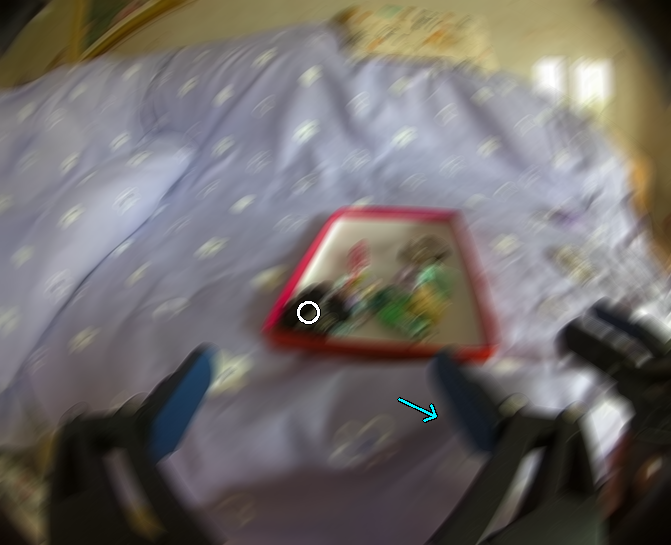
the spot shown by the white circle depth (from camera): 28 cm
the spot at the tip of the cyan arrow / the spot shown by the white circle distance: 17 cm
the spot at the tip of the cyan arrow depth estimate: 14 cm
